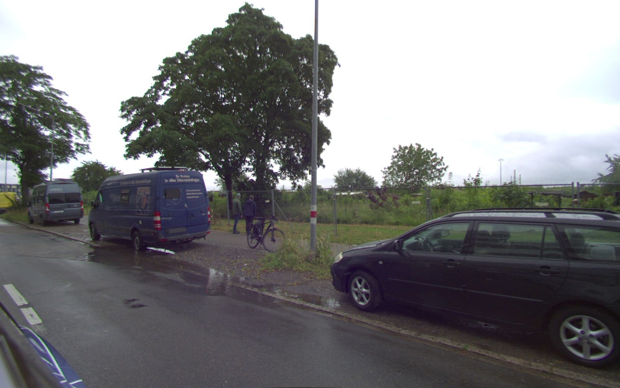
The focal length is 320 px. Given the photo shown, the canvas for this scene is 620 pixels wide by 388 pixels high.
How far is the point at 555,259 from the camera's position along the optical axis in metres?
4.34

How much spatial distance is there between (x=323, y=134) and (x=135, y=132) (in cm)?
1497

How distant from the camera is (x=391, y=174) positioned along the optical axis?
6382 cm

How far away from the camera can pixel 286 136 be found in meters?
23.2

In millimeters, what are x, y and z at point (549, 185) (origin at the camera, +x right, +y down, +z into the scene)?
(6027, -184, 7956)

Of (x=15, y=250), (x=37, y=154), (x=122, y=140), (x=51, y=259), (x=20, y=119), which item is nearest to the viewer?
(x=51, y=259)

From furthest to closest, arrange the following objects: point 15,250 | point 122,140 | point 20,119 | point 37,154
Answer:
point 37,154 > point 20,119 > point 122,140 > point 15,250

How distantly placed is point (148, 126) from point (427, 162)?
55.6 metres

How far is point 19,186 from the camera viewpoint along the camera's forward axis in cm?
2924

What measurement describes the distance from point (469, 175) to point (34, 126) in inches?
1316

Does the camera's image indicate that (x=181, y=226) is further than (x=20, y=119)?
No

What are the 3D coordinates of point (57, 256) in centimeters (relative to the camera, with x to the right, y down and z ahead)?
(-747, 185, 973)

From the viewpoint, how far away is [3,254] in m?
9.43

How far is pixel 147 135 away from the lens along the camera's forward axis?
25088 millimetres

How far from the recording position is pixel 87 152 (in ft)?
101

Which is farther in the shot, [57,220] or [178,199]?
[57,220]

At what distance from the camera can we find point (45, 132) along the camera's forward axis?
28936 millimetres

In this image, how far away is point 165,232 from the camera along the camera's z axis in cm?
999

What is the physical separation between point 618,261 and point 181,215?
10.0 metres

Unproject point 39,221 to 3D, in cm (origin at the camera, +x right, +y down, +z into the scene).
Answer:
(-1733, 185, 2105)

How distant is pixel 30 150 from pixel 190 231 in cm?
2485

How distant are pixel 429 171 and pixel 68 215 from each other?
60.9 metres
